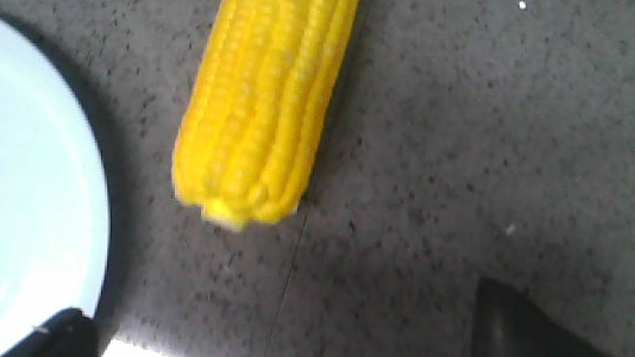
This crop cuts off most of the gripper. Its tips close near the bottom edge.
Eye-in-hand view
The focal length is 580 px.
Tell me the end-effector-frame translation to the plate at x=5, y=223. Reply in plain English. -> You'd move 0.110 meters to the left, 0.023 meters down and 0.111 meters forward.
